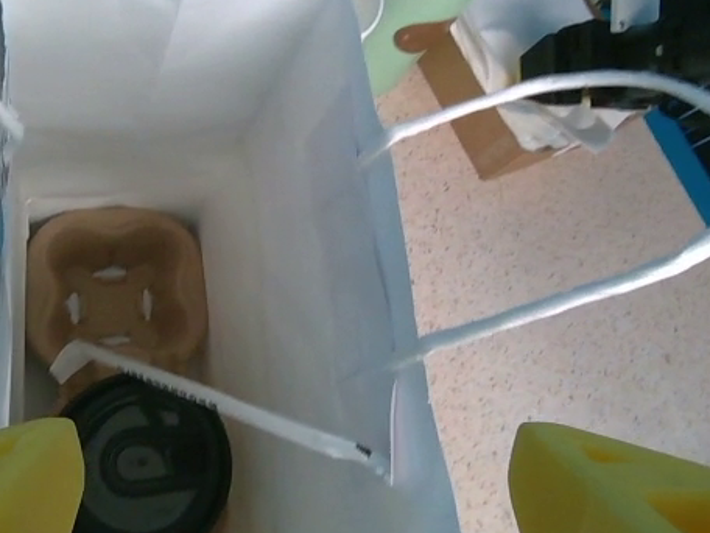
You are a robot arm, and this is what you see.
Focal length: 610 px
Q: If the gripper's shell got scuffed by the takeout coffee, which side, right or left in the camera's view, would the scuff least likely be on?
[A] left
[B] right
A: [B]
Q: If this photo were rotated 180 degrees, which side would the takeout coffee be on, right or left?
[A] right
[B] left
A: [A]
Q: Should a planner that only sees the left half of the picture be able to grasp the white paper bag at (179, 60)?
[A] yes
[B] no
A: [A]
